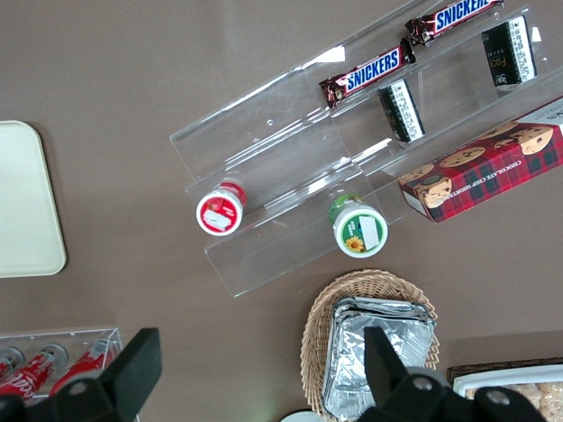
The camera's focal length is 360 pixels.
1. Depth estimate for the surface at (x=298, y=284), please.
(A) 34.5 cm
(B) 63.0 cm
(B)
2. If I'm looking through this camera, how far away is the surface at (x=440, y=243)?
(A) 60.8 cm
(B) 34.6 cm
(A)
3. What depth would a depth sensor at the camera report for the surface at (x=207, y=132)?
(A) 55.9 cm
(B) 86.4 cm
(C) 133.5 cm
(A)
4. Is the separation between the surface at (x=359, y=91) and the camera under 30 cm?
(A) Yes
(B) No
(B)
5. Tell me if the surface at (x=230, y=399) is nearer to the camera than 100 cm.
(A) No
(B) Yes
(B)
6. Which is nearer in depth, the surface at (x=219, y=289) or the surface at (x=282, y=51)?
(A) the surface at (x=282, y=51)
(B) the surface at (x=219, y=289)
(A)
7. From the surface at (x=440, y=243), how far is the surface at (x=207, y=132)?
(A) 25.2 cm
(B) 124.8 cm
(C) 73.3 cm
(D) 43.0 cm
(D)
